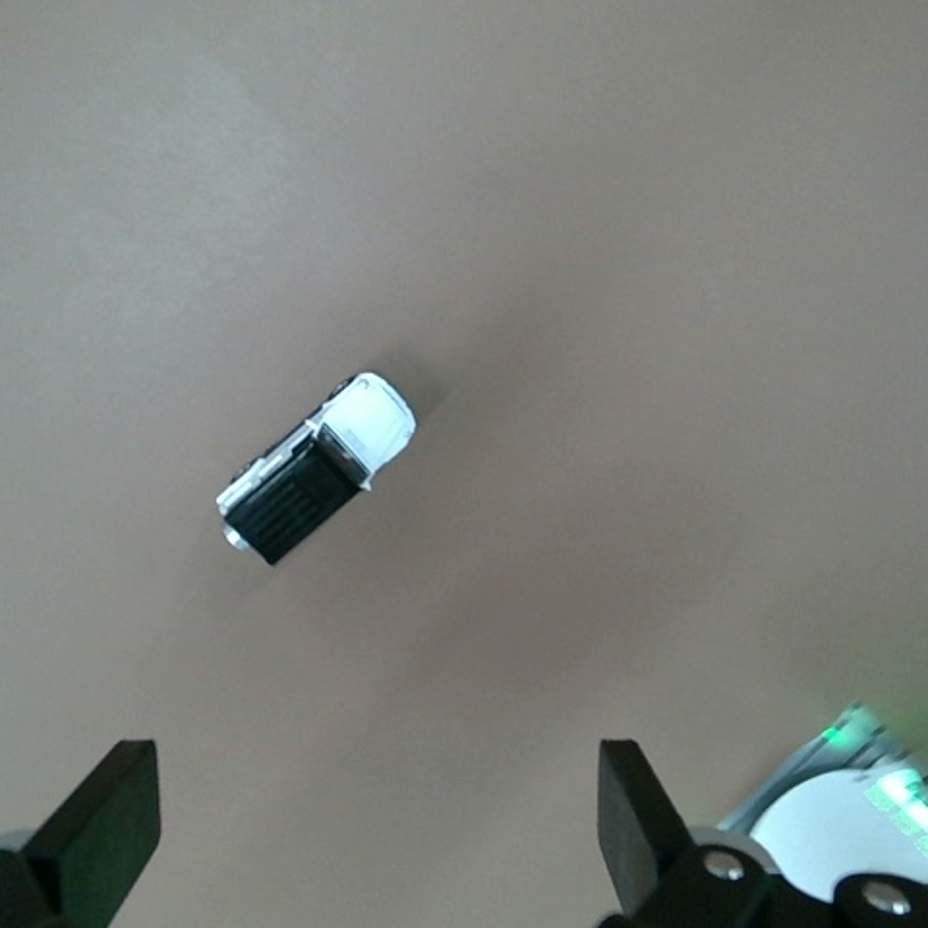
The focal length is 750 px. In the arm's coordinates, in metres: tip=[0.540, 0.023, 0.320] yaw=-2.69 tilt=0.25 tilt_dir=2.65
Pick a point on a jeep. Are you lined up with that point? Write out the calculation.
Jeep: pixel (318, 470)
Where the gripper would land: (334, 442)
Offset right in the image ≈ -0.010 m
Offset up in the image ≈ -0.014 m
Image right, in the arm's axes = (cos(yaw), sin(yaw)) = (cos(-2.69), sin(-2.69)) = (-0.900, -0.436)
Image up, in the arm's axes = (-sin(yaw), cos(yaw)) = (0.436, -0.900)
Move = offset right × image right + offset up × image up = -0.010 × (-0.900, -0.436) + (-0.014) × (0.436, -0.900) = (0.003, 0.017) m
New position = tip + move = (0.540, 0.023) + (0.003, 0.017) = (0.543, 0.040) m
Distance to move = √(0.003² + 0.017²) = 0.017 m
Lined up (within 0.02 m)? 0.017 < 0.02, so yes
